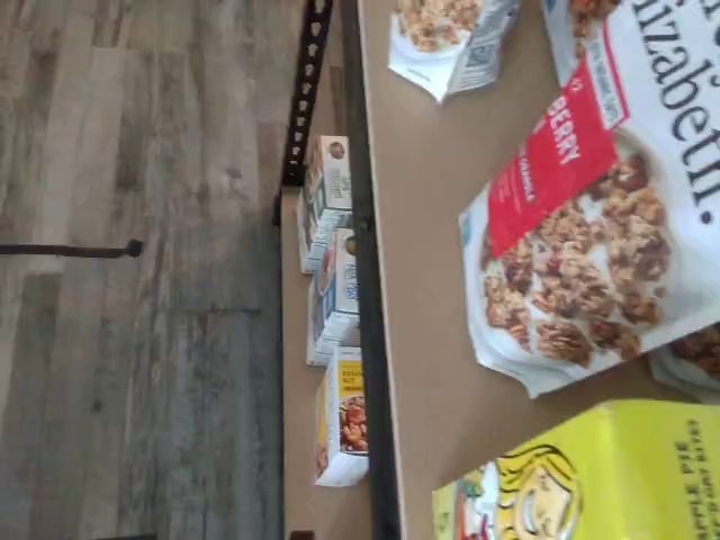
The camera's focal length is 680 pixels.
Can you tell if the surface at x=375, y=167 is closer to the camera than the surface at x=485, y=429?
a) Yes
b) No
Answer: b)
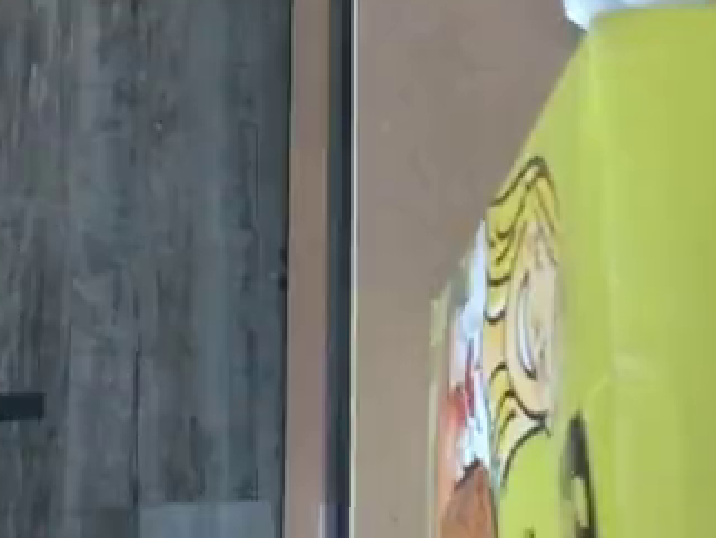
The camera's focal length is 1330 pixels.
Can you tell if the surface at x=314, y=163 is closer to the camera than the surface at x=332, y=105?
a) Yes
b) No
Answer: b)
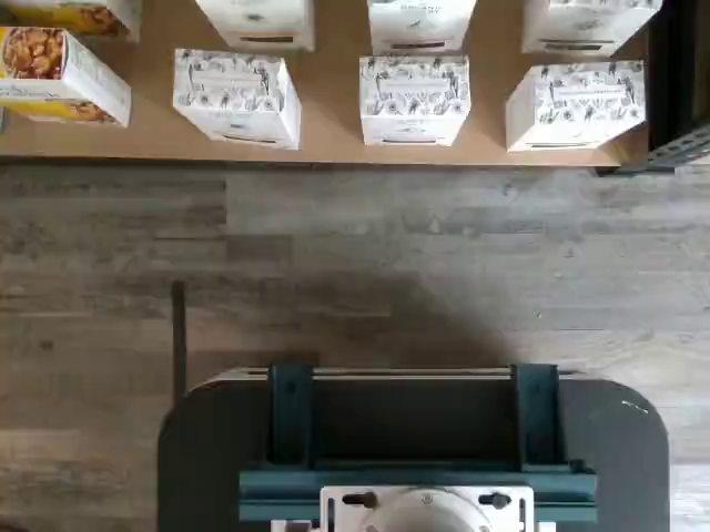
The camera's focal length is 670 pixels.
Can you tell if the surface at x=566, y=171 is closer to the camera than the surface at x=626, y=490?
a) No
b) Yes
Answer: a)
